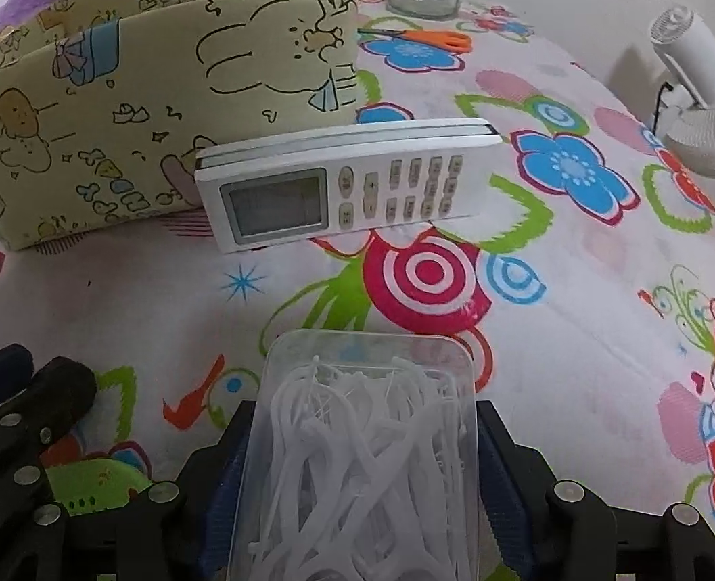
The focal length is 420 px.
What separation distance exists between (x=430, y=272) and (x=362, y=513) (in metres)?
0.103

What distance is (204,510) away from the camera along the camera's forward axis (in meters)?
0.069

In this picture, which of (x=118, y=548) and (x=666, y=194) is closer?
(x=118, y=548)

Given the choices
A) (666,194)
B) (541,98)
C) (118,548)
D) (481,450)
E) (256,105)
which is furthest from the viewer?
(541,98)

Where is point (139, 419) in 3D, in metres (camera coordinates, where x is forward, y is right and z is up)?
(0.127, -0.077, -0.045)

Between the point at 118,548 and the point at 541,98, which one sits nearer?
the point at 118,548

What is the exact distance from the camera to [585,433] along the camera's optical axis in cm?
12.7

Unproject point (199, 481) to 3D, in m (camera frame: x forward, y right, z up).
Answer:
(0.077, -0.034, -0.040)

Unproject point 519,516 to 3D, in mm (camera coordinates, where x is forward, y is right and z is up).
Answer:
(68, 31, -44)

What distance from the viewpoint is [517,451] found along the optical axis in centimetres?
8.6

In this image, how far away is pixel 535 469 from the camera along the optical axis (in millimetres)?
79

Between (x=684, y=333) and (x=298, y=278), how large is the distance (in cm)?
17.9

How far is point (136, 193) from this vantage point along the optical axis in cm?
16.3

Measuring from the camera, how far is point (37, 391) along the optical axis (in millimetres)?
102

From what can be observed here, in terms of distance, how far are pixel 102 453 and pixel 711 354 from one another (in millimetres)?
262

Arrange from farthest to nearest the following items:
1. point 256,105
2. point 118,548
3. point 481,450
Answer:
point 256,105 > point 481,450 > point 118,548

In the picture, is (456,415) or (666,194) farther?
(666,194)

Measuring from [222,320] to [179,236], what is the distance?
53 millimetres

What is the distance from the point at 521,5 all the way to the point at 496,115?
0.418 meters

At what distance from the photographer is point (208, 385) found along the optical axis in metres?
0.136

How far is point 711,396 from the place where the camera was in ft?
0.431

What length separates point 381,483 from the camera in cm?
9.2

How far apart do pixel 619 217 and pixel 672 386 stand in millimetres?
99
